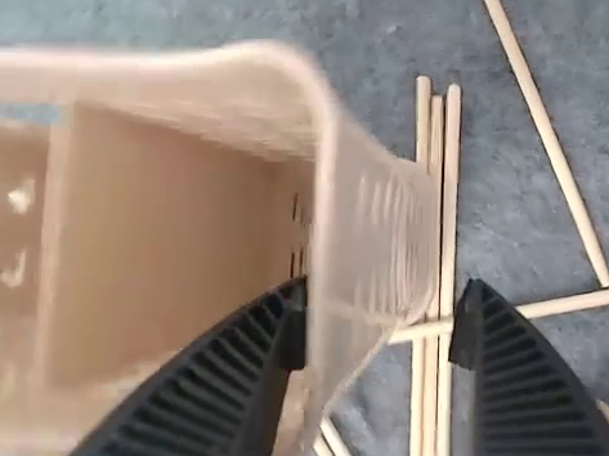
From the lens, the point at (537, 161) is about twenty-four centimetres away.
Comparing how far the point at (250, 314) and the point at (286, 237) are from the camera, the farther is the point at (286, 237).
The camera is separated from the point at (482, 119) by twenty-five centimetres.
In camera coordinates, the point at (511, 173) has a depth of twenty-four centimetres.
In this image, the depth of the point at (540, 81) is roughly twenty-four centimetres.
